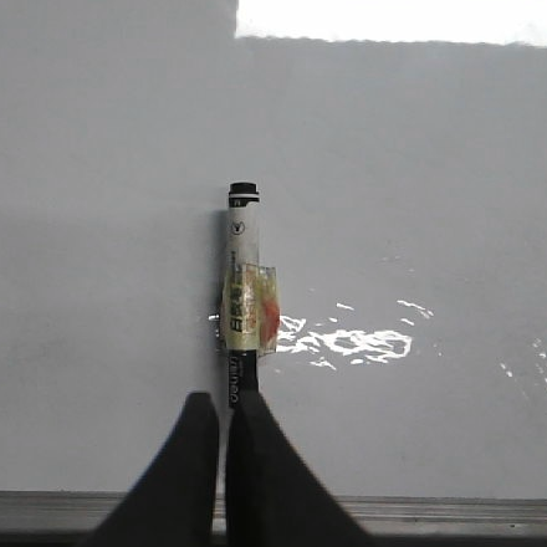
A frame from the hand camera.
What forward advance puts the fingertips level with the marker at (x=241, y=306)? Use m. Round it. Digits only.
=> 0.16
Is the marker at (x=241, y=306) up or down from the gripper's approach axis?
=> down
